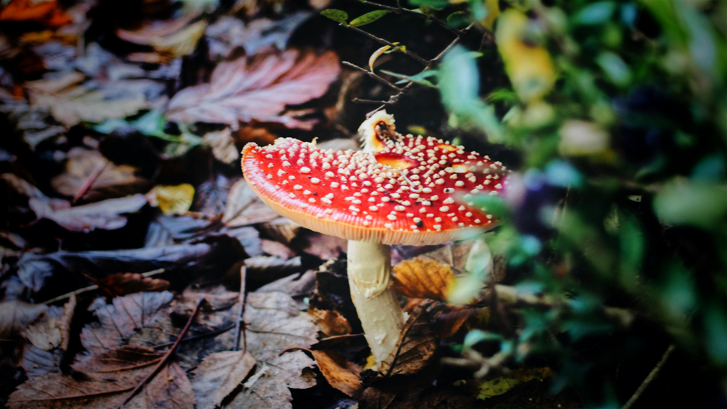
Of the thin twig at x=97, y=287 and the mushroom stem at x=375, y=295, the one with the larger depth is the thin twig.
Looking at pixel x=228, y=261 and pixel x=82, y=85, what sits nearer the lens is pixel x=228, y=261.
The distance between the camera and the brown dry leaf at x=256, y=89 comes out to twenty-eight centimetres.
Pixel x=386, y=327 is at a depth of twenty-four centimetres.
